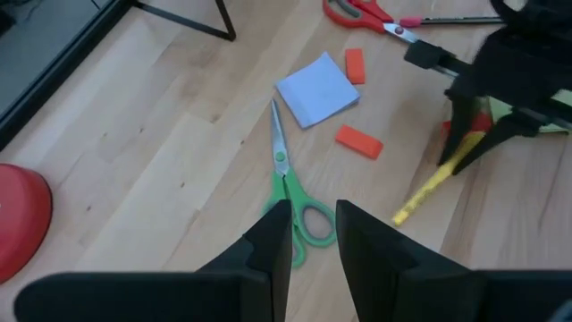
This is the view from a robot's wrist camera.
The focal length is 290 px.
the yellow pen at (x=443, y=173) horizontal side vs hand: right
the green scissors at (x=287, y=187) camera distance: 309 millimeters
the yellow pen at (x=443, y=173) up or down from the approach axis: down
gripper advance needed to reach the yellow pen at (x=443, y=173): 172 millimeters
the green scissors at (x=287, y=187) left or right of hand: left
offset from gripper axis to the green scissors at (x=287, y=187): left 12 millimeters, then down 74 millimeters
